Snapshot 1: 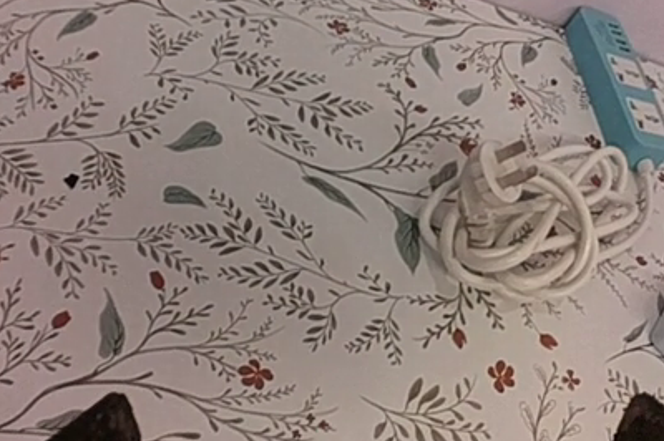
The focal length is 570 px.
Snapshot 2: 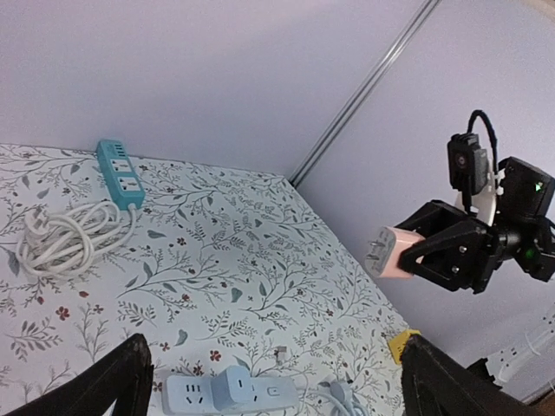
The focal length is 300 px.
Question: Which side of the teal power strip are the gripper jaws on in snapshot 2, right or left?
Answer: Right

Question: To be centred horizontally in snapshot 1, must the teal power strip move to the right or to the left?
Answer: Left

